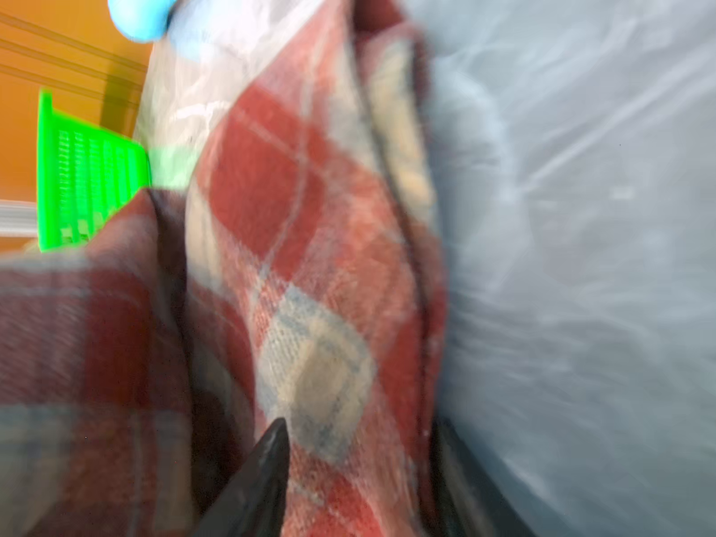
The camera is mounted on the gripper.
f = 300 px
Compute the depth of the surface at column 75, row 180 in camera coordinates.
Estimated at 313 mm.
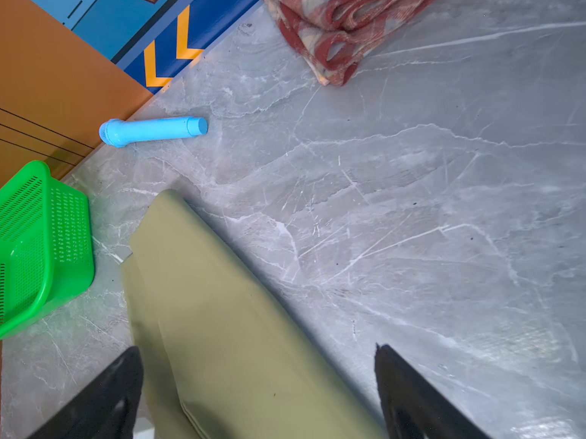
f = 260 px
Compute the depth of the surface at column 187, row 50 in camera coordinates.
Estimated at 451 mm.
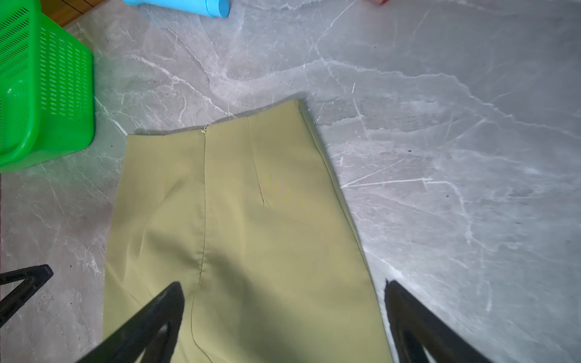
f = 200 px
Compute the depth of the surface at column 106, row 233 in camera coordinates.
Estimated at 368 mm.
